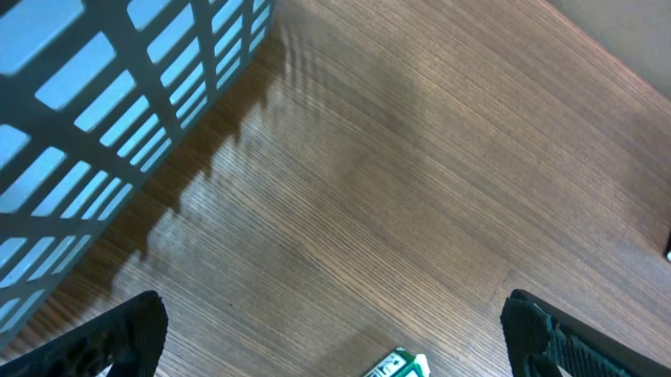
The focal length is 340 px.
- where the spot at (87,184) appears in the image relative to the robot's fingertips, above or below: above
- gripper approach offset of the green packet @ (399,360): 0.096 m
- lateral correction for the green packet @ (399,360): right
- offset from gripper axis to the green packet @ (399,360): right by 0.047 m; down by 0.148 m
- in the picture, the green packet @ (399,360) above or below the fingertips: below
